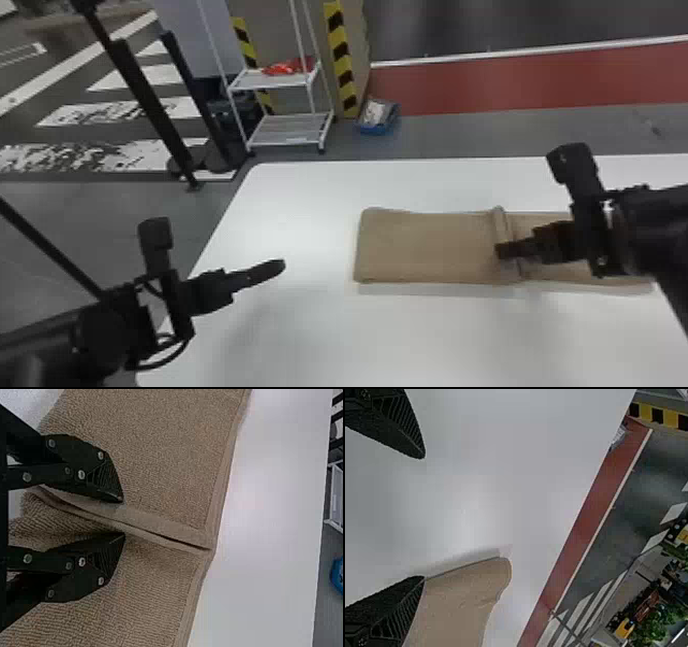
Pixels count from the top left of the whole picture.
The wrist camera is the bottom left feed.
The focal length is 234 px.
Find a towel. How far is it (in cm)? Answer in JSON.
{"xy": [171, 458], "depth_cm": 23.6}
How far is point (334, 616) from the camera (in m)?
1.627
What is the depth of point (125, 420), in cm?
22.0
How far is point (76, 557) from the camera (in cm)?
13.6
